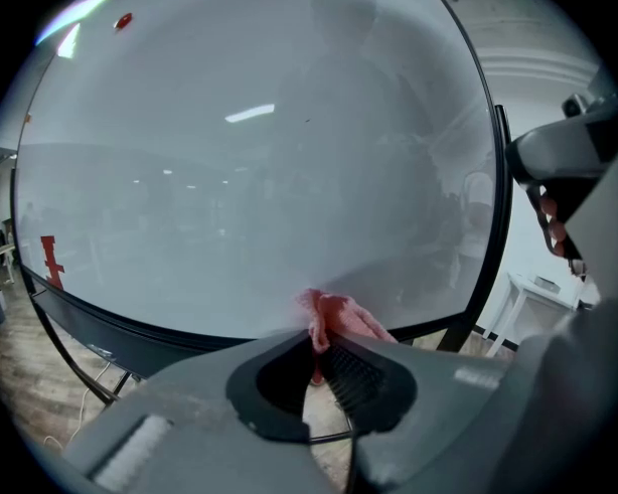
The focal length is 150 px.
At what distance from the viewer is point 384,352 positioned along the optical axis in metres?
0.06

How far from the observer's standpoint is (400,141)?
0.09m

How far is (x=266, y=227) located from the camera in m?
0.10

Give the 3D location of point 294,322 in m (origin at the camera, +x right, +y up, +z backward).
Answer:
(-0.012, -0.062, -0.117)

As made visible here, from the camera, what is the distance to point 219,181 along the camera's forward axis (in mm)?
85

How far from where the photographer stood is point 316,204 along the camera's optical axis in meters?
0.10

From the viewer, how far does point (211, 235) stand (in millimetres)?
91

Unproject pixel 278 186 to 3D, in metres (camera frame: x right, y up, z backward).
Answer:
(-0.019, 0.038, -0.091)

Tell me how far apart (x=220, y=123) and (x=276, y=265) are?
0.10 metres

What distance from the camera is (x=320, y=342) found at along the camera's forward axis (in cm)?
9.2

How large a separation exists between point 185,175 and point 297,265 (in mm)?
98

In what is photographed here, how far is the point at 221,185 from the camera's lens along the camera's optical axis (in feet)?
0.28

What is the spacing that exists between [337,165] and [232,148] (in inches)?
2.72

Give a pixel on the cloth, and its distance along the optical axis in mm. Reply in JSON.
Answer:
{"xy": [338, 315], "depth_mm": 105}

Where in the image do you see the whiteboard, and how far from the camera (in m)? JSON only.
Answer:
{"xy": [257, 172], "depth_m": 0.087}
